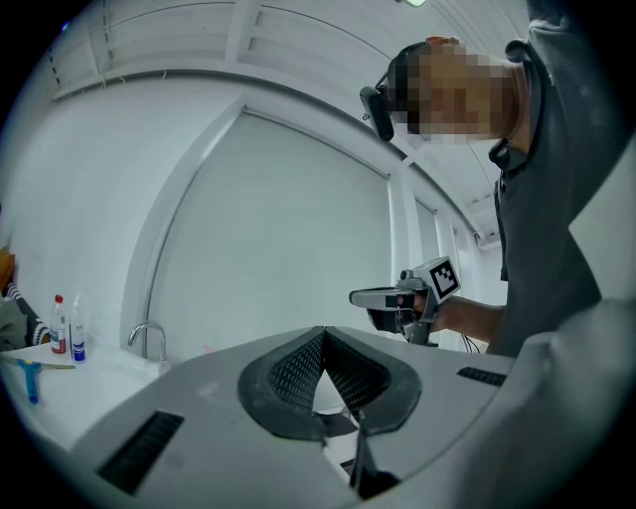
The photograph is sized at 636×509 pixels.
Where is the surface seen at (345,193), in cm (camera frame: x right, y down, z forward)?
(20.5, -47.7, 110.6)

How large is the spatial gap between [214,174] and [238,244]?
0.472m

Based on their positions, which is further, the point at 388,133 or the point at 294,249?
the point at 294,249

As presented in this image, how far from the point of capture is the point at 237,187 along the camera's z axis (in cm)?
77.1

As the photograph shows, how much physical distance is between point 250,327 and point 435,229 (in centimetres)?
235.0

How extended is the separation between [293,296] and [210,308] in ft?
1.400

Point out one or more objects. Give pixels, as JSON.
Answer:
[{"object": "faucet", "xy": [164, 344]}]

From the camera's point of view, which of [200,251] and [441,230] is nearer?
[200,251]

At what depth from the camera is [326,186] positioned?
3.421 ft

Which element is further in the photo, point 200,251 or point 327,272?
point 327,272

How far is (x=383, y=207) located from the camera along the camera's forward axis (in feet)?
4.173

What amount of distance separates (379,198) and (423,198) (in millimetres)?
973

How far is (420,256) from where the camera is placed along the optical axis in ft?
3.699

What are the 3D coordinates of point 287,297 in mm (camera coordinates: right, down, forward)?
(-166, 229, 770)

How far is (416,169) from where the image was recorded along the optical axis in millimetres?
1442

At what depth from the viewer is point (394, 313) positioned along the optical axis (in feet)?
0.843

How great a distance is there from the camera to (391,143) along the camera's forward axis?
48.51 inches

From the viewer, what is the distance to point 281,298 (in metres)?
0.756
